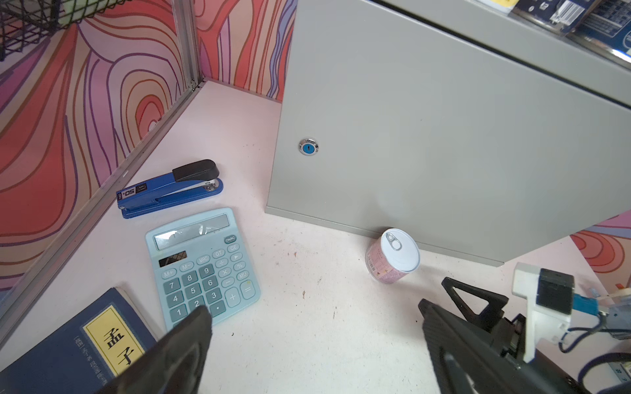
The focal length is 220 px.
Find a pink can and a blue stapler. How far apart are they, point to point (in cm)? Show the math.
Pink can: at (393, 255), depth ≈ 37.1 cm
Blue stapler: at (194, 182), depth ≈ 36.9 cm
Difference in the image plane ≈ 35.3 cm
Depth difference = 37.1 − 36.9 = 0.2 cm
Total distance = √(difference in the image plane² + depth difference²) = √(35.3² + 0.2²) = 35.3 cm
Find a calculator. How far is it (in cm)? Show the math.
Location: (200, 260)
Edges: (186, 217), (217, 322)
Span in pixels = √((217 − 186)² + (322 − 217)²) = 109 px
Physical span ≈ 14.5 cm
Distance = focal length × physical span ÷ span in pixels = 220 × 14.5 ÷ 109 = 29.3 cm
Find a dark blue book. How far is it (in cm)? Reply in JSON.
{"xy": [86, 353], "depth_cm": 24.4}
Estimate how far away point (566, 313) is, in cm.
22.0
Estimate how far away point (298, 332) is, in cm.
32.2
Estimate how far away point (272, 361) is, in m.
0.296
